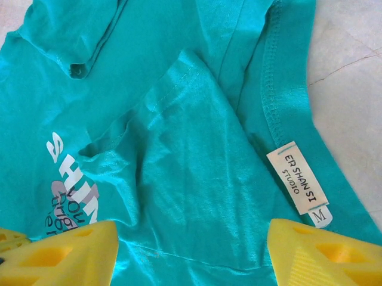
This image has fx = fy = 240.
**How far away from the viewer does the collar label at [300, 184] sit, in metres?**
0.126 m

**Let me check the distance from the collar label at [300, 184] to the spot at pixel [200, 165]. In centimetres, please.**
6.2 cm

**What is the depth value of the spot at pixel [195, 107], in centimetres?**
15.3 cm

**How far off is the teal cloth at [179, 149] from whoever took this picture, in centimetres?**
16.6 cm

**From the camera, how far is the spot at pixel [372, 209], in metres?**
0.116 m

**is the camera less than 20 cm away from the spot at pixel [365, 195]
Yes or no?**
yes

